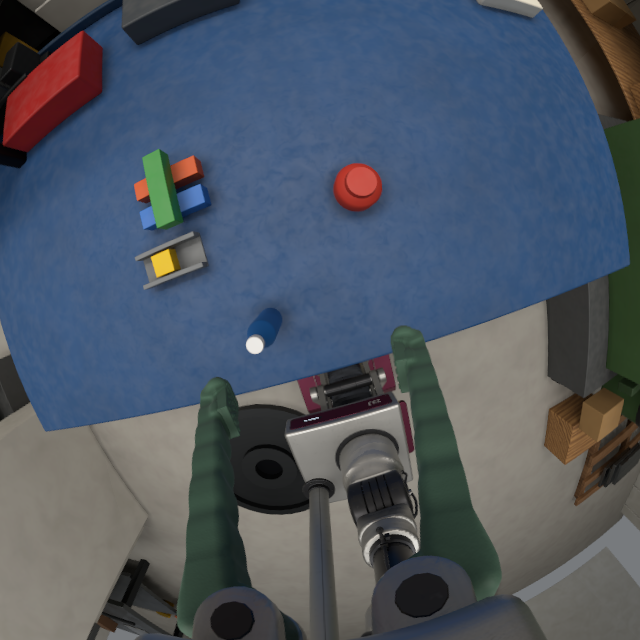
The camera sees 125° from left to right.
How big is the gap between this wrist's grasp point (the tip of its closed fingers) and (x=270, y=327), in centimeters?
41.3

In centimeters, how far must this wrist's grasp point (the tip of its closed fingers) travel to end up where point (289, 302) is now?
55.7

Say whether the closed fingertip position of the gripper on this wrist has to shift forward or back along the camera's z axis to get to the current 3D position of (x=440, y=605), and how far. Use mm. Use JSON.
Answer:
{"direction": "back", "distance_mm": 142}

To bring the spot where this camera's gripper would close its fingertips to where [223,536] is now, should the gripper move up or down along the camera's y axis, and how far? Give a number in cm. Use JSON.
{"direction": "down", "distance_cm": 2.5}

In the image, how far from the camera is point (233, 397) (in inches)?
6.39

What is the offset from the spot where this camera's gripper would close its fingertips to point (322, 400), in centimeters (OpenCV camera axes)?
(1.3, 23.0, 75.3)

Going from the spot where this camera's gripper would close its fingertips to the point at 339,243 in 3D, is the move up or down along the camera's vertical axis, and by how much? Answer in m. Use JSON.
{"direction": "up", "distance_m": 0.215}

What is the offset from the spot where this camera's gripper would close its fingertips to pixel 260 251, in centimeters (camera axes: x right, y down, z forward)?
(-14.0, -19.6, 51.8)

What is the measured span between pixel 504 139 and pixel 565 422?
2284 millimetres

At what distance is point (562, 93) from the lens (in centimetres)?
57.3

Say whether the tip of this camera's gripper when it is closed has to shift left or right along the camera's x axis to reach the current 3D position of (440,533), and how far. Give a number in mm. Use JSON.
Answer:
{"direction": "right", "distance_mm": 29}

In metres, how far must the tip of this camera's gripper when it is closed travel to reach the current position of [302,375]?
0.603

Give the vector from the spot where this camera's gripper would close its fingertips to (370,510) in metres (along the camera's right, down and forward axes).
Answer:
(0.102, 0.336, 0.306)

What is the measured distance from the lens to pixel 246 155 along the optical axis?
0.634 meters

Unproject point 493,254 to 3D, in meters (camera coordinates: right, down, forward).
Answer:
(0.483, -0.182, 0.705)

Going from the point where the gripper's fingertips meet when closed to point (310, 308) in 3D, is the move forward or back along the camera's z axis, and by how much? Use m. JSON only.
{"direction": "forward", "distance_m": 0.552}

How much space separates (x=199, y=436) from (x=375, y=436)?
0.631 meters

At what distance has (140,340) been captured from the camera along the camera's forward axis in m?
0.728

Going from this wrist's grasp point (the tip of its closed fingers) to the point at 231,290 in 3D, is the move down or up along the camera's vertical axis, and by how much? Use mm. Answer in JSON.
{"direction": "up", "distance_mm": 104}

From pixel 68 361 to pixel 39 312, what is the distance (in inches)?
8.41
